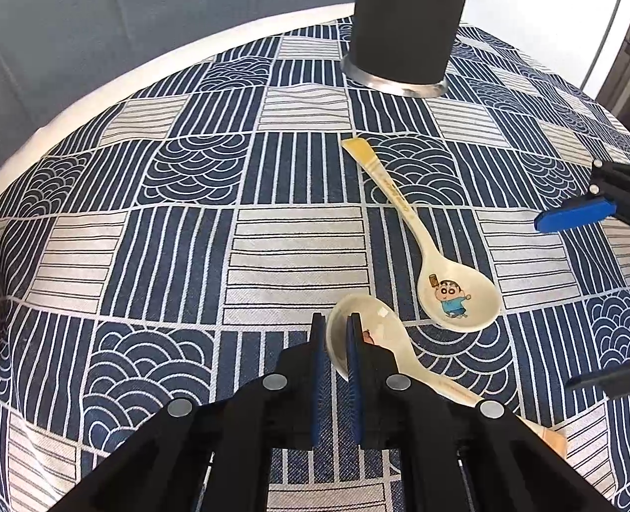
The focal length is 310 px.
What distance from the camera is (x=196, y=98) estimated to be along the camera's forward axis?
0.804ft

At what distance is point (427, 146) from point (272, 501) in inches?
9.54

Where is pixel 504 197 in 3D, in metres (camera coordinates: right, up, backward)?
(0.137, 0.042, -0.188)

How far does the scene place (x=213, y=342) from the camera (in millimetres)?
135

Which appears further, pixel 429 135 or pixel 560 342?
pixel 429 135

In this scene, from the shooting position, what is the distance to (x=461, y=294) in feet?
0.480

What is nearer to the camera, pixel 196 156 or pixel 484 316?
pixel 484 316

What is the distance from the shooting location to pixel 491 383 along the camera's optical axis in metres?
0.125

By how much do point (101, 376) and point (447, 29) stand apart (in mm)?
361

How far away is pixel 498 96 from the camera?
0.917 feet

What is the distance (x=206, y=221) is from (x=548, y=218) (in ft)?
0.672

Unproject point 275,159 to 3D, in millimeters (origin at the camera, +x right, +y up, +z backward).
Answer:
(-27, 65, -199)

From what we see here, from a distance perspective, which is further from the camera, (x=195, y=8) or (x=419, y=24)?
(x=195, y=8)

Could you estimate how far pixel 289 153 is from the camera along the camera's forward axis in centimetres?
20.2

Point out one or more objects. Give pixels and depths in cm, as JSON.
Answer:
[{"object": "cartoon-boy spoon", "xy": [453, 297], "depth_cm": 14.6}, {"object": "bear spoon", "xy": [384, 330], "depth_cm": 13.1}, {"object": "black utensil holder", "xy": [409, 7], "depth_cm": 18.3}]

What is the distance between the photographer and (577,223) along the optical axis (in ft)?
0.449

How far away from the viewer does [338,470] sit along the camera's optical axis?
4.18 inches

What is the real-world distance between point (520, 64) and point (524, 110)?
0.764 ft
